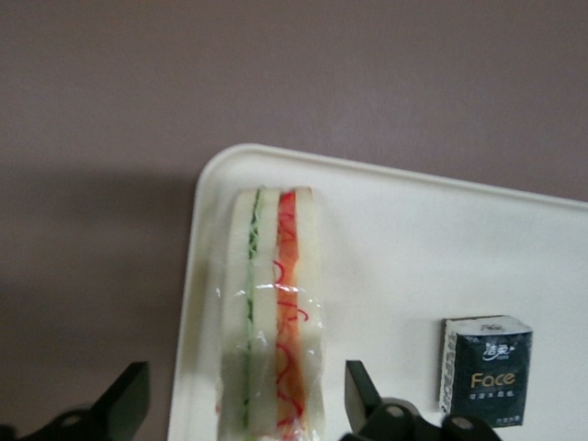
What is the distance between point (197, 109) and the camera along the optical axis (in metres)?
0.22

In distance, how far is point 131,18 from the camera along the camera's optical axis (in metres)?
0.21

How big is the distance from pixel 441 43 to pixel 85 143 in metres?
0.24

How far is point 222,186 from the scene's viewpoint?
0.759ft

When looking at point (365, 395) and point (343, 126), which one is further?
point (343, 126)

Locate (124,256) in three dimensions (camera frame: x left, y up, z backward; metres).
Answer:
(0.114, -0.021, -0.235)

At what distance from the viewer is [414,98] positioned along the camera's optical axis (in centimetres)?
23.5

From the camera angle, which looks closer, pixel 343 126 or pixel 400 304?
pixel 343 126

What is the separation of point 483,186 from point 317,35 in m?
0.15

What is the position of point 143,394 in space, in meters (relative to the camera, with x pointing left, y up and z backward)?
(0.060, -0.066, -0.138)

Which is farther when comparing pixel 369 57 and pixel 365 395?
pixel 369 57

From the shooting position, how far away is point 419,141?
9.46 inches

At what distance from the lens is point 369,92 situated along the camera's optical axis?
0.23 metres

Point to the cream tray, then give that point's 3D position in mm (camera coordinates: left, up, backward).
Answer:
(413, 239), at (-83, -10, -250)

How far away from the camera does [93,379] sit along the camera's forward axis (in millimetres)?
246

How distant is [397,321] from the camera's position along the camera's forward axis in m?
0.26

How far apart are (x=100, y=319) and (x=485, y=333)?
0.860 ft

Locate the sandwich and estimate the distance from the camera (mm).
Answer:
(276,312), 173 mm

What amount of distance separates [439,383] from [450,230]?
119 millimetres
